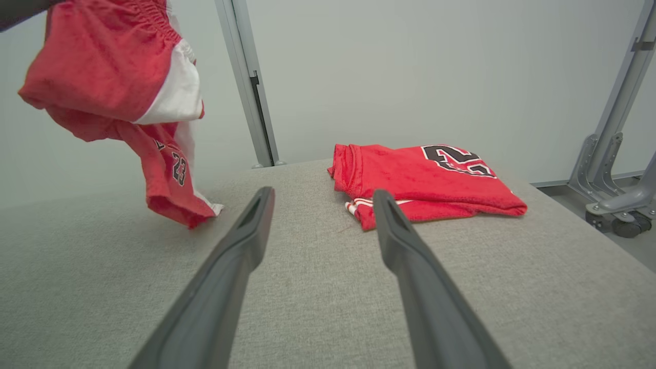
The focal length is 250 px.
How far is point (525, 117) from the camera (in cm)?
71.4
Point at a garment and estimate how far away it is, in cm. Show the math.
Pixel: (443, 183)
Edges: (334, 187), (506, 187)
Size in the image = 506 - 334 = 172 px
Real size ~ 20.5 cm
Distance from the camera = focal length * real size / size in the image = 250 * 20.5 / 172 = 29.8 cm
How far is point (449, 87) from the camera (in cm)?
66.7
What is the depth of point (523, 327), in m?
0.175
